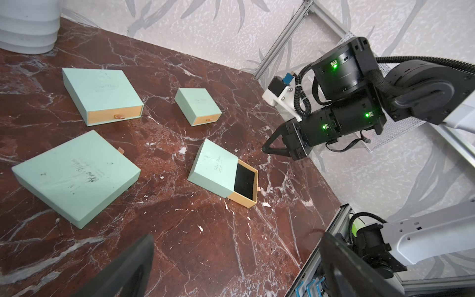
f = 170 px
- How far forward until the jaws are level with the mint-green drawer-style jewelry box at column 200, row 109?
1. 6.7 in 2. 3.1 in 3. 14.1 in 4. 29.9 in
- 3
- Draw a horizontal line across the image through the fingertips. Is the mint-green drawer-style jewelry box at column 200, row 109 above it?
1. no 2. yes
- 2
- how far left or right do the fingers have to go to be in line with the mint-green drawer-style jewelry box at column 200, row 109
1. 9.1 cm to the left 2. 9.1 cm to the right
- 1
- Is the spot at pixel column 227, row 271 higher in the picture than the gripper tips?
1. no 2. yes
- 1
